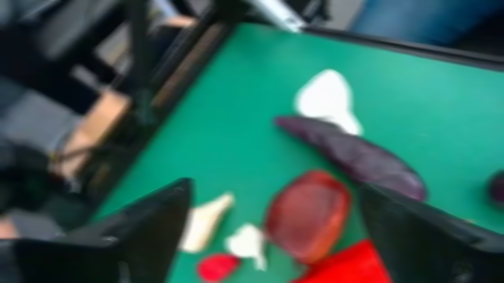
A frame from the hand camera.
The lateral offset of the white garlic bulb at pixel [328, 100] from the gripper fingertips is 6cm to the right.
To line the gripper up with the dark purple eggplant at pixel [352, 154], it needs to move 8cm to the right.
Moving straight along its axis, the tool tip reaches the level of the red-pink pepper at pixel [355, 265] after 5cm.
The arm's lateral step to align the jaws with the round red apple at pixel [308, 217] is 3cm to the right.
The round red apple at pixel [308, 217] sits 20cm from the camera.
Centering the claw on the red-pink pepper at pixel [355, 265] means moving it 7cm to the right and 10cm down.
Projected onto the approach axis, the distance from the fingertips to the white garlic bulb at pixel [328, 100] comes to 15cm.
